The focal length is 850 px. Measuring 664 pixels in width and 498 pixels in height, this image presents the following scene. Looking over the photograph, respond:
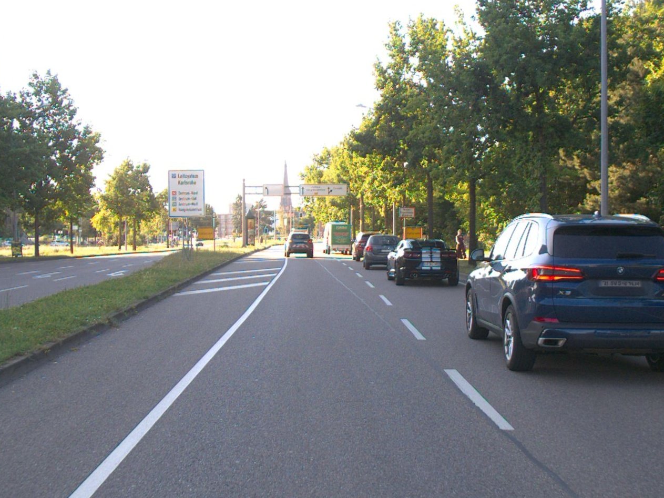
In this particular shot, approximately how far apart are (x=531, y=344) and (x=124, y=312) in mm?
7985

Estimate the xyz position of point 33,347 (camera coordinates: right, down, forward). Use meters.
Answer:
(-3.40, 1.07, 9.73)

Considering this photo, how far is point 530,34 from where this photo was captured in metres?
23.2

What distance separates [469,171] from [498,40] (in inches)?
444

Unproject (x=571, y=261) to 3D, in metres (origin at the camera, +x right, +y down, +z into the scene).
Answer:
(2.39, 0.11, 8.45)

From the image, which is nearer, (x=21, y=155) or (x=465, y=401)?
(x=465, y=401)

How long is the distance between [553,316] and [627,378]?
1.34 metres

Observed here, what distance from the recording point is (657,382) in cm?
885

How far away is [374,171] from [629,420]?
51.2 meters

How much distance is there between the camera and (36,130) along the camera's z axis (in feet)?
180

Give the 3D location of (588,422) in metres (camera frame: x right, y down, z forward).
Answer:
(2.14, 1.38, 7.08)

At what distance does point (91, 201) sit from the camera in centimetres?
7540

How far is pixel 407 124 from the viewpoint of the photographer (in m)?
43.0

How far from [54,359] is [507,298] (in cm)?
542

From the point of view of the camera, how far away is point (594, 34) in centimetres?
2328

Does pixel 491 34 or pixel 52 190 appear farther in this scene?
pixel 52 190

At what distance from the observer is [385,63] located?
45186 millimetres

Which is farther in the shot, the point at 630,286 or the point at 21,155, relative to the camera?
the point at 21,155

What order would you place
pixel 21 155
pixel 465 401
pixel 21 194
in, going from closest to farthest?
1. pixel 465 401
2. pixel 21 155
3. pixel 21 194

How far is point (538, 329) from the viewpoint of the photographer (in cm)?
865

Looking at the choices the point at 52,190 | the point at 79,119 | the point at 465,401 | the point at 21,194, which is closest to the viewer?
the point at 465,401

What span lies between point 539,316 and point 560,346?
345 mm

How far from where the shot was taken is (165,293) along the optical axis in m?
19.7
